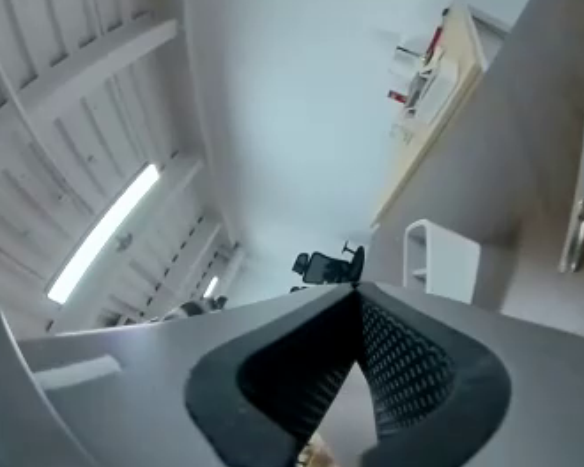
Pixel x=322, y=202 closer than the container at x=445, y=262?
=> no
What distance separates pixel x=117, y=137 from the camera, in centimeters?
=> 220.4 cm
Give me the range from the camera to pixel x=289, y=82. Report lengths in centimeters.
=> 186.9 cm
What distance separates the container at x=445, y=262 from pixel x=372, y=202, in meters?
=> 2.582 m
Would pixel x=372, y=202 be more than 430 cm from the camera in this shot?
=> no
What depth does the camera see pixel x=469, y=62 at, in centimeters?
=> 50.3 cm
